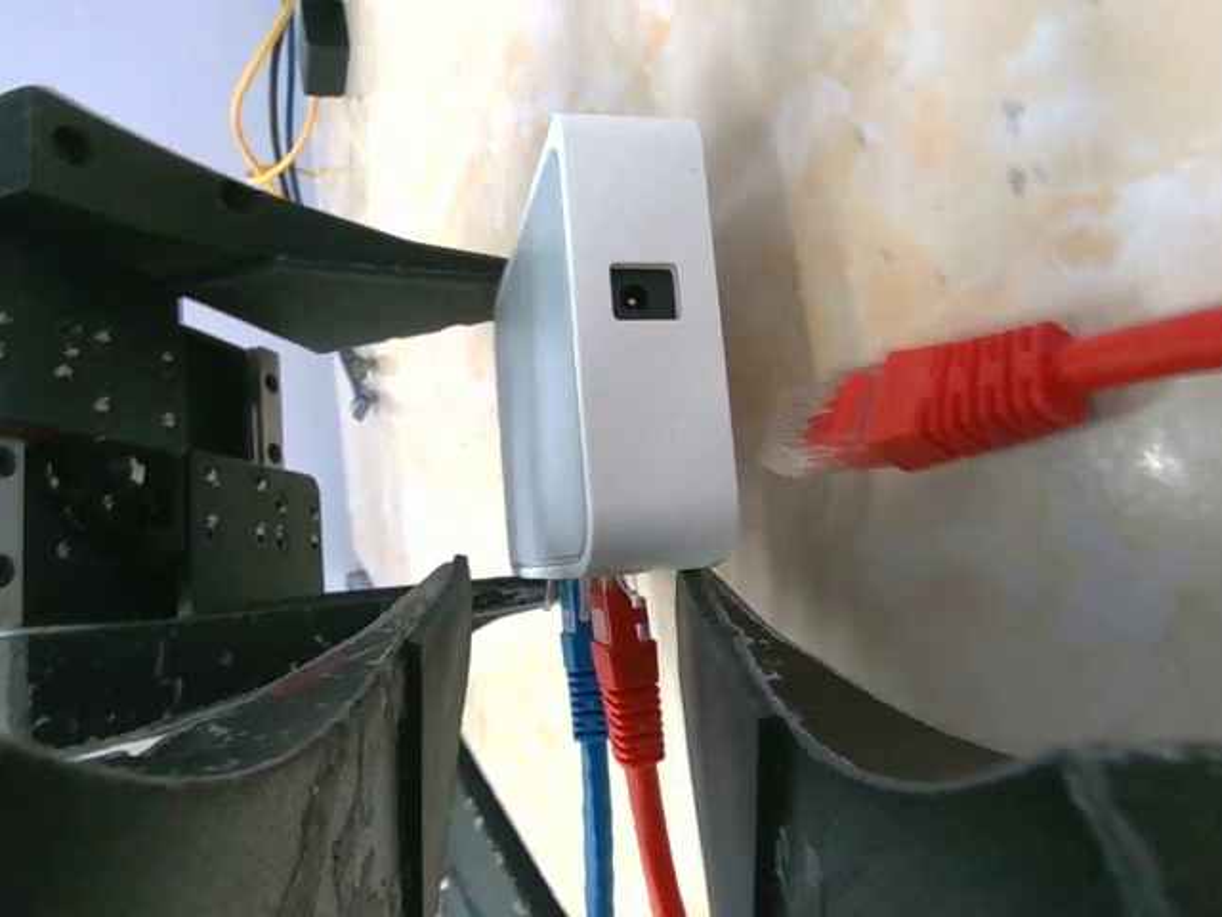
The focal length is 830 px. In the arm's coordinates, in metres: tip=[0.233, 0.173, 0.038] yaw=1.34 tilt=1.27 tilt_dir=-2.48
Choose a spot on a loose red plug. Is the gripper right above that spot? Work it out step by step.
Loose red plug: pixel (911, 402)
Going straight down, the gripper lands at: (735, 555)
Error right in the picture ≈ 0.056 m
Error up in the picture ≈ 0.039 m
Picture right, in the arm's axes = (cos(yaw), sin(yaw)) = (cos(1.34), sin(1.34)) = (0.229, 0.973)
Picture up, in the arm's axes = (-sin(yaw), cos(yaw)) = (-0.973, 0.229)
Move = error right × picture right + error up × picture up = 0.056 × (0.229, 0.973) + 0.039 × (-0.973, 0.229) = (-0.025, 0.063) m
New position = tip + move = (0.233, 0.173) + (-0.025, 0.063) = (0.208, 0.236) m
Distance to move = √((-0.025)² + 0.063²) = 0.068 m
Lined up (within 0.02 m)? 0.068 ≥ 0.02, so no
